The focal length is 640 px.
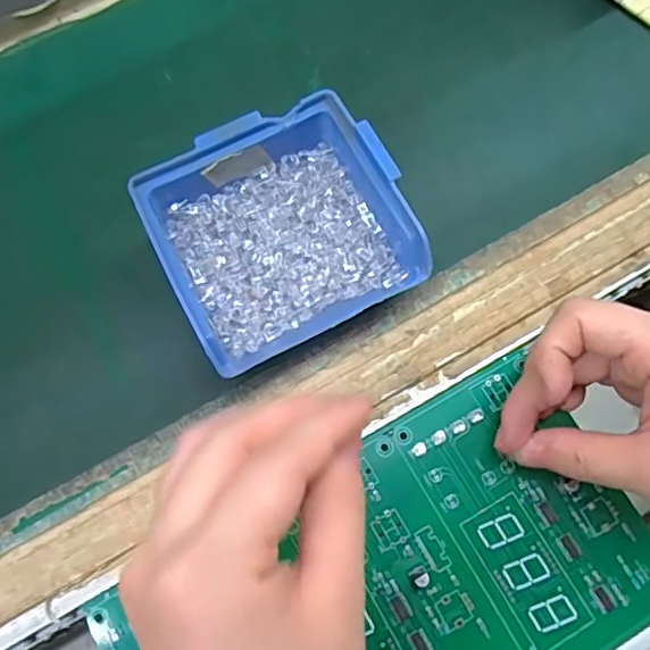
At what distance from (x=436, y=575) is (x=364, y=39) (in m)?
0.276

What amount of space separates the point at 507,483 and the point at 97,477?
0.182 metres

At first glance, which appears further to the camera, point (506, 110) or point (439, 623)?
point (506, 110)

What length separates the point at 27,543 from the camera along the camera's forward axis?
273 millimetres

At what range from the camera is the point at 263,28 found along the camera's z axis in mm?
352

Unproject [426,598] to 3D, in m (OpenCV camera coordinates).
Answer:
(0.044, 0.117, 0.273)

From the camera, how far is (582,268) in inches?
12.04

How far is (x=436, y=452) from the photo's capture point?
11.47 inches

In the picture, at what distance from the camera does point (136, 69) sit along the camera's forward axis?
1.126ft

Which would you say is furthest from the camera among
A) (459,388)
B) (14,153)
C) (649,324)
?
(14,153)

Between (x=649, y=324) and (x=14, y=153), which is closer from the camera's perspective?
(x=649, y=324)

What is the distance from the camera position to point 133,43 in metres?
0.346

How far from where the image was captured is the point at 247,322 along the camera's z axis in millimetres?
283

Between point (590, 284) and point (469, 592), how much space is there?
0.500 feet

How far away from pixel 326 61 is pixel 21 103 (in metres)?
0.164

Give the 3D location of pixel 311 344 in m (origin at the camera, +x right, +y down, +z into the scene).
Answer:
(-0.006, 0.009, 0.295)

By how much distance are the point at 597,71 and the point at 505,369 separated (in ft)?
0.565

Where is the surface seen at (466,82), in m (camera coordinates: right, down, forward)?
(0.076, -0.131, 0.344)

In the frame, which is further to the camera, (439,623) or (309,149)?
(309,149)

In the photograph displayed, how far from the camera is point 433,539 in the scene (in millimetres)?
280

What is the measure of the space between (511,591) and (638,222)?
184 millimetres

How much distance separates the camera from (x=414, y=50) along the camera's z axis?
0.349 meters

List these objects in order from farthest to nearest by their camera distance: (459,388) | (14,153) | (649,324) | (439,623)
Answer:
(14,153)
(459,388)
(439,623)
(649,324)
